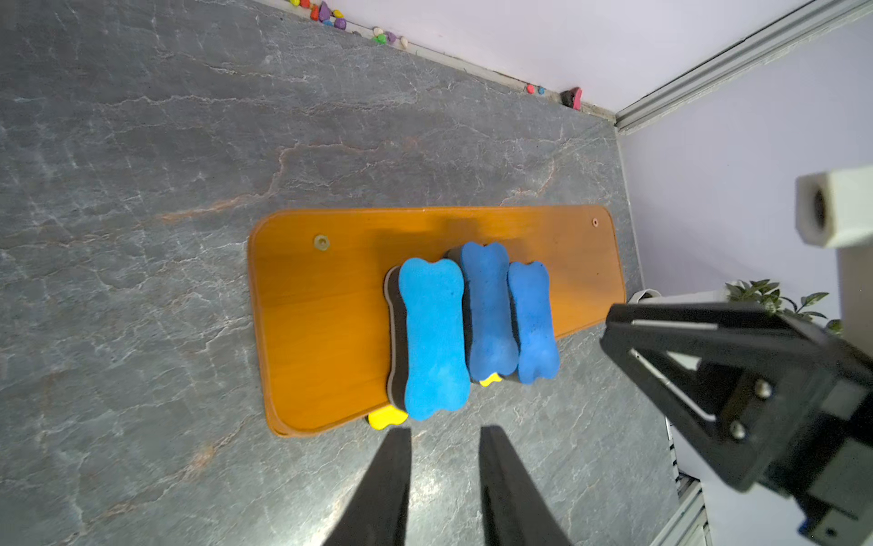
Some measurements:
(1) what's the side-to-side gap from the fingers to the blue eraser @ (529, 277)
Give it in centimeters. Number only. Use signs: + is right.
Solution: +5.5
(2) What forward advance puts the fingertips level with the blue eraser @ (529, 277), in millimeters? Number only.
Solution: 105
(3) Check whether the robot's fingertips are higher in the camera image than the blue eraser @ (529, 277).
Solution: no
